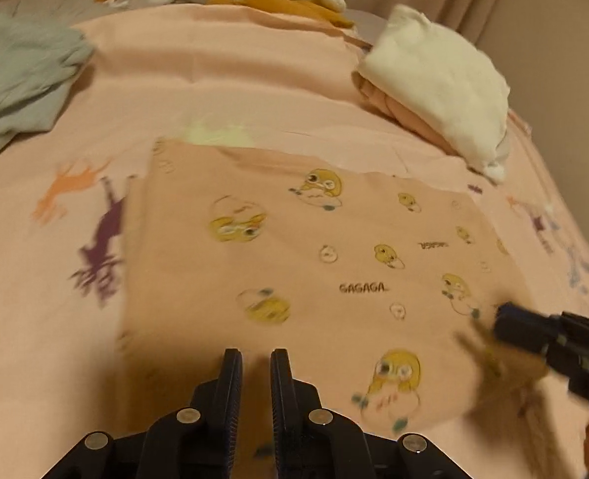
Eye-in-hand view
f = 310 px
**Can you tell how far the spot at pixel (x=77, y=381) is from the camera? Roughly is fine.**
118 millimeters

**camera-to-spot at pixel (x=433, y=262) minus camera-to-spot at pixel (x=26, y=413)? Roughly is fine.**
149 millimeters

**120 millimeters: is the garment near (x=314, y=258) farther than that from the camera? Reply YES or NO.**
YES

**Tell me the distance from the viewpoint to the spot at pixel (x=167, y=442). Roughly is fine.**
56 millimeters

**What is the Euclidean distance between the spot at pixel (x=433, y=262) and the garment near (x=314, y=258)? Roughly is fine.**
114 millimeters

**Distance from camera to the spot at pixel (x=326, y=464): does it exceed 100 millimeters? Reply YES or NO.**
NO

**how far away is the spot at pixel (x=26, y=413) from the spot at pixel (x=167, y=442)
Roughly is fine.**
122 millimeters

